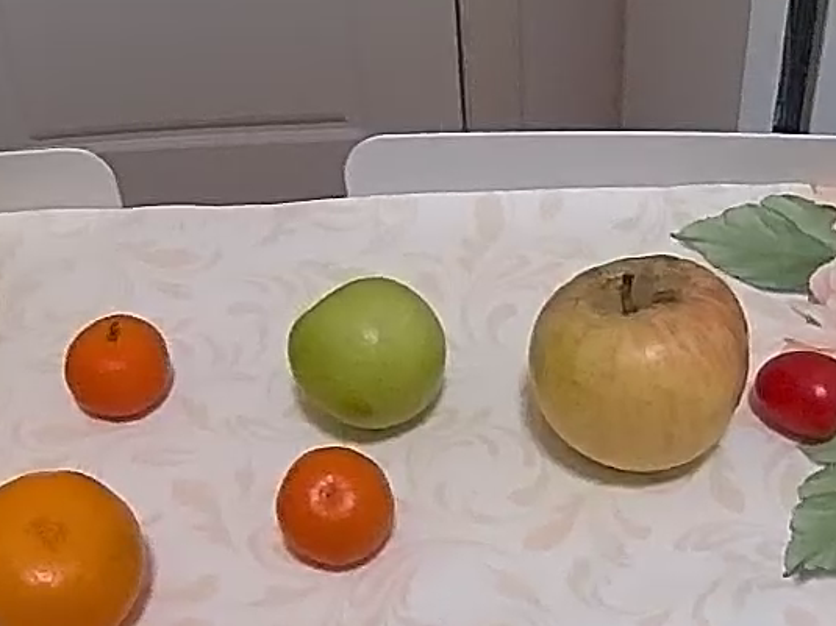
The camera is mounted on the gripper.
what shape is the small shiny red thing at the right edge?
It's a smooth oval.

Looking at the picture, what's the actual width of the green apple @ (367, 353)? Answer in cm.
5.4

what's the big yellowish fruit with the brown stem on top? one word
Apple

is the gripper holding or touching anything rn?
No gripper is visible in the photo, and nothing in view is being held.

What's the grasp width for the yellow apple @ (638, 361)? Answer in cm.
7.0

